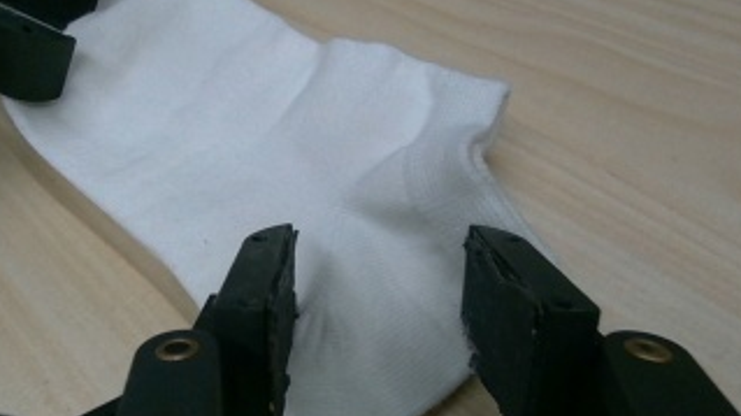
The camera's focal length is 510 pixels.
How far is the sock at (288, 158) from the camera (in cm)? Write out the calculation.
Actual size ≈ 7.7 cm
Opposite edges: (170, 268), (402, 54)
Apparent size = √((402 − 170)² + (268 − 54)²) = 316 px
Distance from the camera = focal length × actual size ÷ apparent size = 510 × 7.7 ÷ 316 = 12.4 cm
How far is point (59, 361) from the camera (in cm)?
12.2
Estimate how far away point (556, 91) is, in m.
0.144
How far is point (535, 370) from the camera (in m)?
0.068
